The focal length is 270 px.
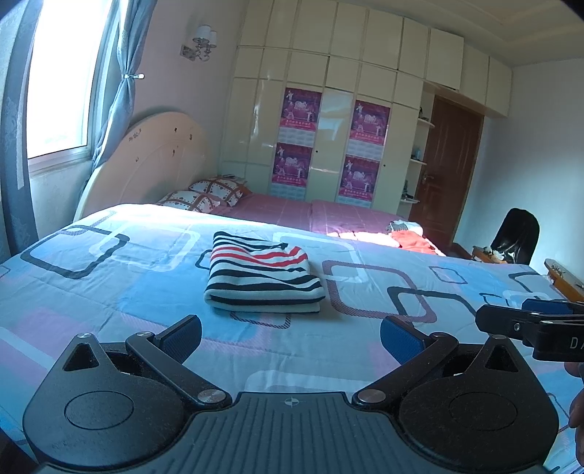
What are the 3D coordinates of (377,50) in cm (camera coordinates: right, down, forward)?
(90.8, -220.9, 226.3)

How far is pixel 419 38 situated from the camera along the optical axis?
6.956 ft

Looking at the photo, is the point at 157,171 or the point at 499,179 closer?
the point at 157,171

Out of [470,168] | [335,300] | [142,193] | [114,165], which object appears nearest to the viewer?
[335,300]

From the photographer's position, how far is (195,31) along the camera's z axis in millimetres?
1369

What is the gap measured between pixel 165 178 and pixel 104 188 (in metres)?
0.649

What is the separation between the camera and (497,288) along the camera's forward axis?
0.736 m

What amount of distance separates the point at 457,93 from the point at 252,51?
8.016 ft

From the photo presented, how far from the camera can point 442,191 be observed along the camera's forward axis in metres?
3.361

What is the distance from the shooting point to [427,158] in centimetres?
319.6

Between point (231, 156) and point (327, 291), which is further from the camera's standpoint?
point (231, 156)

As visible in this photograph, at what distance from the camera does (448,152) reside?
3127 millimetres

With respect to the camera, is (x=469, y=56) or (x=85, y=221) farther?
(x=469, y=56)

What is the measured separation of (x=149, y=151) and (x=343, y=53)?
2271mm

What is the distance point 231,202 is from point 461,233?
3.307m

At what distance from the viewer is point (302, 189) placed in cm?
299.8

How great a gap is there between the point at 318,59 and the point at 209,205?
81.77 inches

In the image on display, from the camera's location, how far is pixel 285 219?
77.67 inches

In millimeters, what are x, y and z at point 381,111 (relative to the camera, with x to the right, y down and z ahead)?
(953, -1545, 2586)

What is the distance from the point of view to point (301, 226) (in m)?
1.874

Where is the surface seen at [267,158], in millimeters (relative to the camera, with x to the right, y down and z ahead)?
(-289, -1043, 2880)

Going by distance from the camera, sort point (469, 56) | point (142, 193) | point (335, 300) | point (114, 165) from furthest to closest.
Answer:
point (469, 56) > point (142, 193) > point (114, 165) > point (335, 300)

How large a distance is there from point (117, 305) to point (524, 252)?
10.436ft
